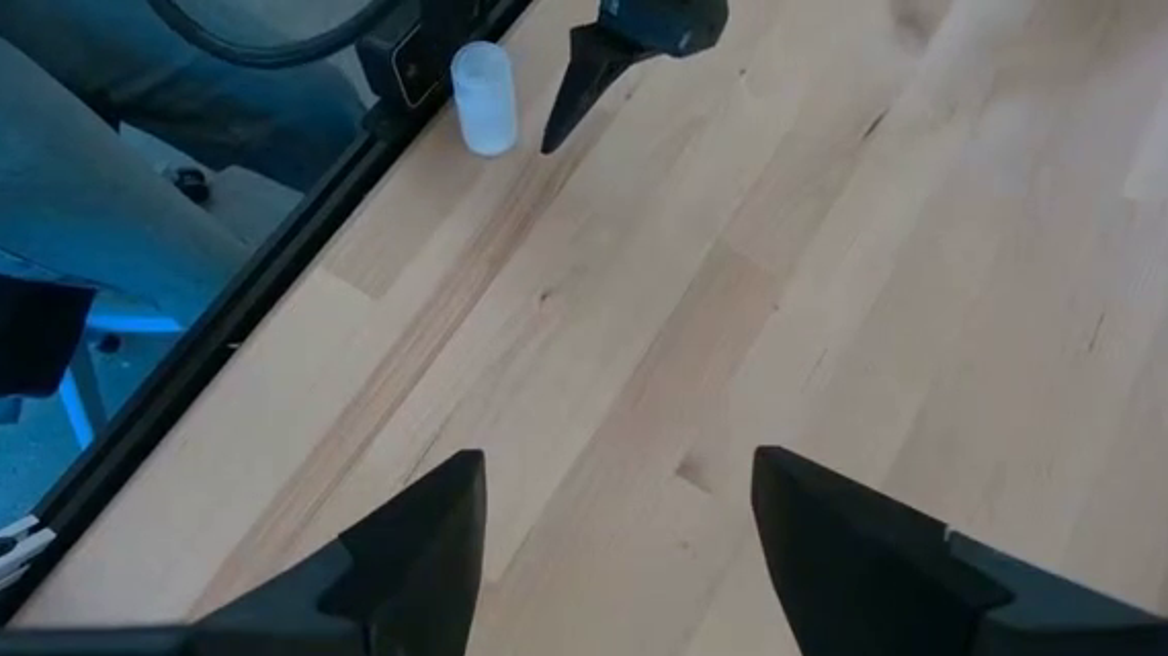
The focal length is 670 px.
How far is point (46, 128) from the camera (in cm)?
63.0
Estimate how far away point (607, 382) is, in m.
0.364
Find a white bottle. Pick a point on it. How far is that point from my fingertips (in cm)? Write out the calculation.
Where the fingertips would meet: pixel (632, 476), depth: about 10.9 cm
White bottle: pixel (482, 68), depth: about 35.4 cm
Forward = object depth - fingertip depth = 35.4 - 10.9 = 24.5 cm
Right of the fingertips: about -5.6 cm
Down from the fingertips: about -17.6 cm
Distance = sqrt(forward^2 + right^2 + down^2) = sqrt(24.5^2 + (-5.6)^2 + (-17.6)^2) = 30.7 cm
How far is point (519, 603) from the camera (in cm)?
32.9
